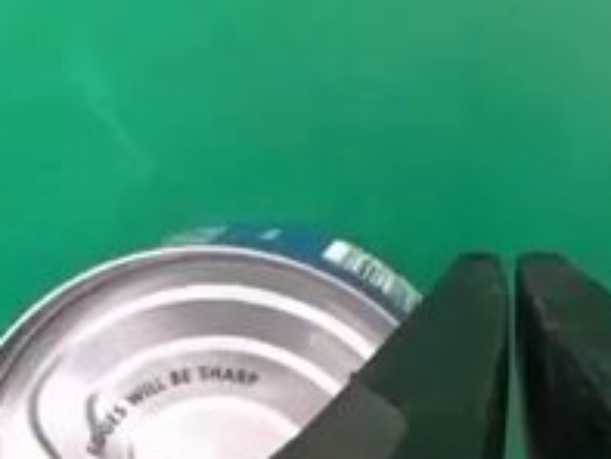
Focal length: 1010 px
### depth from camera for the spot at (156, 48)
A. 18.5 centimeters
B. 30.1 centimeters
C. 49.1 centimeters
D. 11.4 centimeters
A

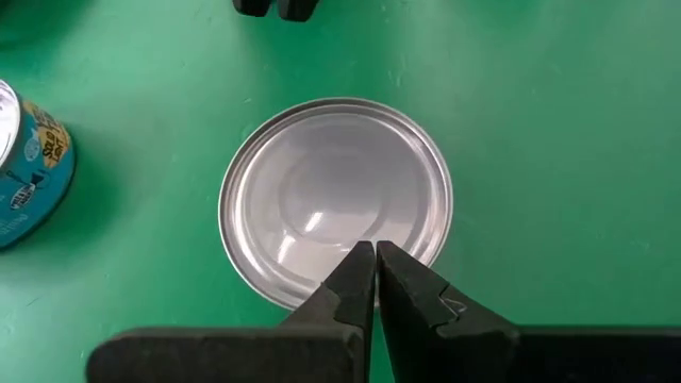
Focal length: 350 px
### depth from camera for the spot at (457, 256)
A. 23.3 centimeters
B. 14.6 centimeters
B

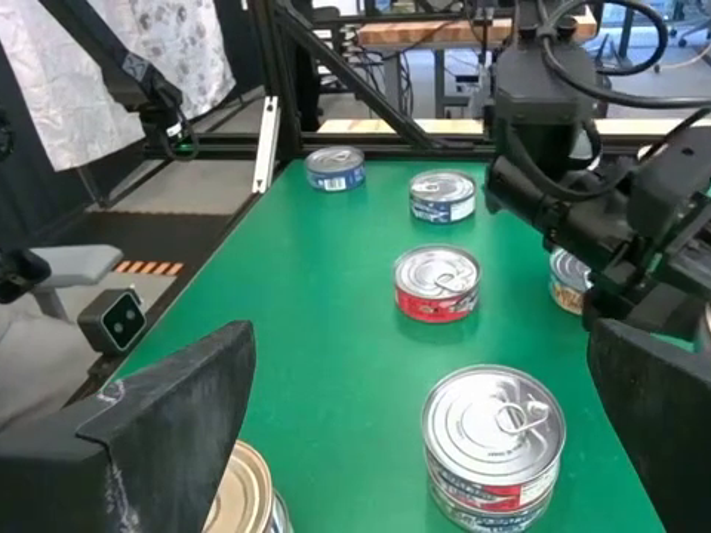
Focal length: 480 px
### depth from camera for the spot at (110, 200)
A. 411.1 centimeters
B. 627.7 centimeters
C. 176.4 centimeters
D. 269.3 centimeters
D

